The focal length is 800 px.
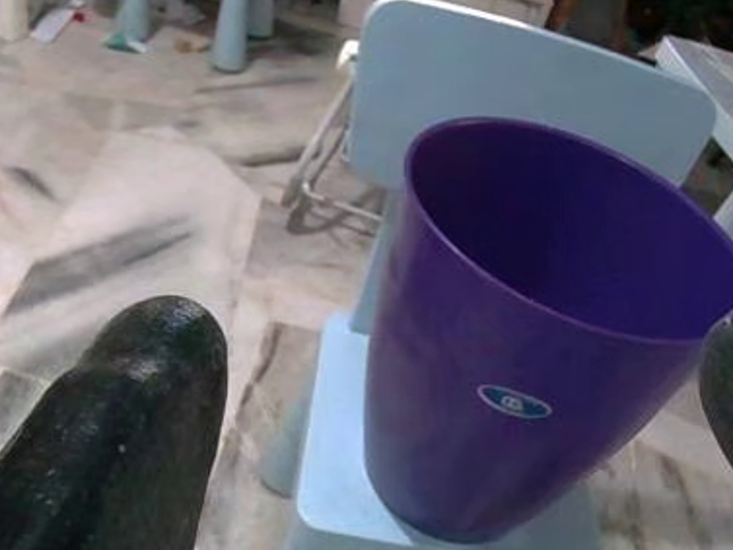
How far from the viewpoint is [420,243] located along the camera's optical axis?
1.735 ft

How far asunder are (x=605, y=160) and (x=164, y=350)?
0.675 meters

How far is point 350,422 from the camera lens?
0.778 metres

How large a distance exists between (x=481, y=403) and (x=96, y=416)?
1.618 feet

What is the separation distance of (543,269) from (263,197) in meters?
0.858

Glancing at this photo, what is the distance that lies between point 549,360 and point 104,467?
449 mm

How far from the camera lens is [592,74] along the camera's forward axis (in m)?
0.766

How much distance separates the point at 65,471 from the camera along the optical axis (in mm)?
65

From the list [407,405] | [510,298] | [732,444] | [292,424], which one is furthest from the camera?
[292,424]

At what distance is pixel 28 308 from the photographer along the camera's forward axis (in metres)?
1.171

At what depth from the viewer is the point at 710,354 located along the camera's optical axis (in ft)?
0.330

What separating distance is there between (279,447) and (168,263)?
443mm

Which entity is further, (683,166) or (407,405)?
(683,166)

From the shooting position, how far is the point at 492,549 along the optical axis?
71.4 cm

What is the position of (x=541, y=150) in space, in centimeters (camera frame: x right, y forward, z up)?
(15.9, 70.7, 11.3)

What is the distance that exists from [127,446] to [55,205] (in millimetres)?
1391

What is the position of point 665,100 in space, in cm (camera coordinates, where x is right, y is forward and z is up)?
(30.3, 77.9, 17.7)

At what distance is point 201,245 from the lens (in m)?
1.374

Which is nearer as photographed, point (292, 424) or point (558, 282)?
point (558, 282)

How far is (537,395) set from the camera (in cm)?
51.8

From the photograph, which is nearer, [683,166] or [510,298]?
[510,298]

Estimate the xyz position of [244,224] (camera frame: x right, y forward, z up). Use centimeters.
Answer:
(-22.1, 144.7, 9.1)

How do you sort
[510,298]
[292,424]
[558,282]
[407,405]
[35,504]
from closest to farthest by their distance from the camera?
[35,504], [510,298], [407,405], [558,282], [292,424]
